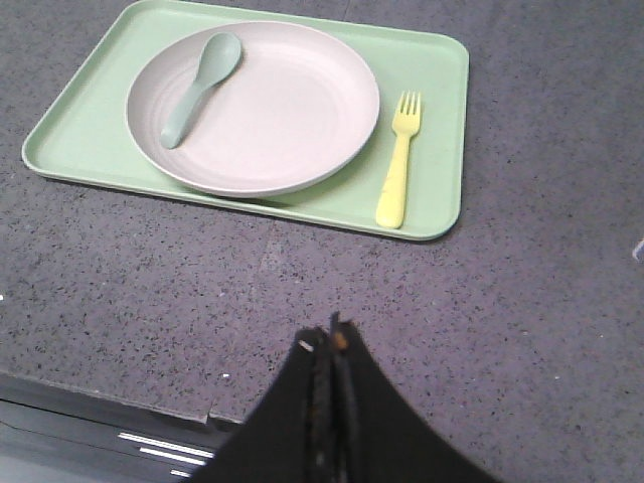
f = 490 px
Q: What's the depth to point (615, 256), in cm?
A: Close to 38.3 cm.
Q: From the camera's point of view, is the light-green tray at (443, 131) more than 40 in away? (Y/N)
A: N
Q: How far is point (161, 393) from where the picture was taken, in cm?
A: That's 32.2 cm.
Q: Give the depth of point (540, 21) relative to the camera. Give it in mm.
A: The depth is 558 mm.
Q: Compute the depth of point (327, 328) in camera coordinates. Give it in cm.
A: Around 34.8 cm.
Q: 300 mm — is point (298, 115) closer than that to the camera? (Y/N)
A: N
